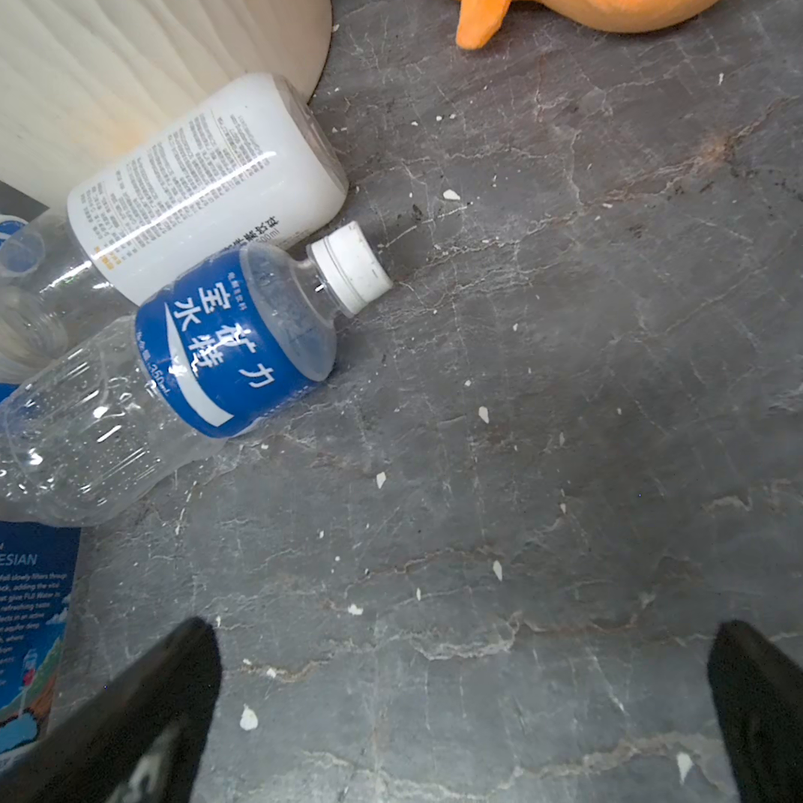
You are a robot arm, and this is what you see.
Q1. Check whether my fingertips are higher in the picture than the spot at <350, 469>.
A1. no

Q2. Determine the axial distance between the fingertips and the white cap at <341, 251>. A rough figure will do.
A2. 132 mm

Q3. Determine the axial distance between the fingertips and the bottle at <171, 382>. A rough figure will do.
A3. 98 mm

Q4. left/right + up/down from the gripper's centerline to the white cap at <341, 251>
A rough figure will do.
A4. left by 46 mm, up by 32 mm

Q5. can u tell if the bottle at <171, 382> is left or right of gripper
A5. left

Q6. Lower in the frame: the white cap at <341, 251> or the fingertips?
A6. the fingertips

